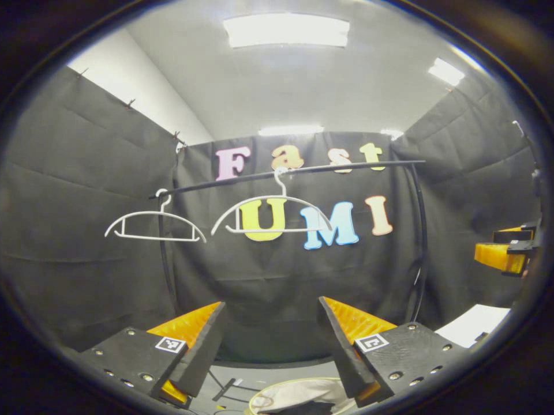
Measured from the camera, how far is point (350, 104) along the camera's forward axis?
2210mm

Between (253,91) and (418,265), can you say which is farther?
(253,91)

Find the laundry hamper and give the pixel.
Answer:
(299, 397)

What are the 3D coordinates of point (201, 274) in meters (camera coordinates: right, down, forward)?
(-0.506, 0.513, 1.102)

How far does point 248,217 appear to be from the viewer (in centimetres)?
127.3

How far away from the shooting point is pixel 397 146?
47.81 inches

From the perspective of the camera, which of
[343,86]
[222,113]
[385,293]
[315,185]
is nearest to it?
[385,293]

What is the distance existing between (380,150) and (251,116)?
2.264 meters

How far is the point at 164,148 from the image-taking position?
53.79 inches

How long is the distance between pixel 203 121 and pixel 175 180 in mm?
2026

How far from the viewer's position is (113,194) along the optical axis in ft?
2.576

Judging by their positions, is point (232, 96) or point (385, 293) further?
point (232, 96)

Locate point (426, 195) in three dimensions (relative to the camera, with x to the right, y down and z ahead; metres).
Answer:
(1.057, -0.097, 0.990)

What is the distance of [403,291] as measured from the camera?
0.841 meters

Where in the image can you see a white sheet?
(472, 325)

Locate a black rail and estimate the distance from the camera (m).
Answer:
(299, 170), 0.567 m

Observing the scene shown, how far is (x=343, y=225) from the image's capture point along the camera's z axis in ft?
3.664

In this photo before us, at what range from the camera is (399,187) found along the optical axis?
1079 mm

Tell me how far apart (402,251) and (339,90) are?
2421 millimetres

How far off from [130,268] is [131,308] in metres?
0.287
